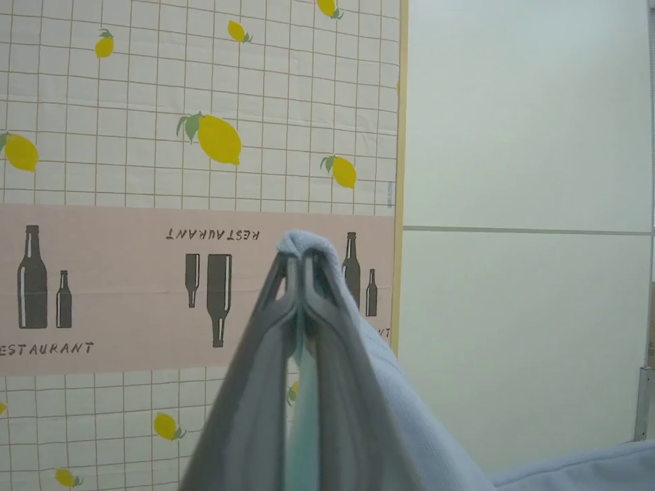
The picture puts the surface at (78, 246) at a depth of 22.0 inches.
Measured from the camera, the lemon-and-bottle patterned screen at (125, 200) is 22.8 inches away.
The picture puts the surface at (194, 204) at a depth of 24.3 inches.
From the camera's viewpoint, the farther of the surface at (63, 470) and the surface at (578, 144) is the surface at (578, 144).
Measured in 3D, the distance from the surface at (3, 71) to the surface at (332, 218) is 26.2 inches.
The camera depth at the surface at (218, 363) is 25.4 inches.
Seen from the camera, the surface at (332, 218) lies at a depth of 27.6 inches.
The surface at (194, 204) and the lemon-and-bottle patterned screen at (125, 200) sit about 5.0 inches from each other.
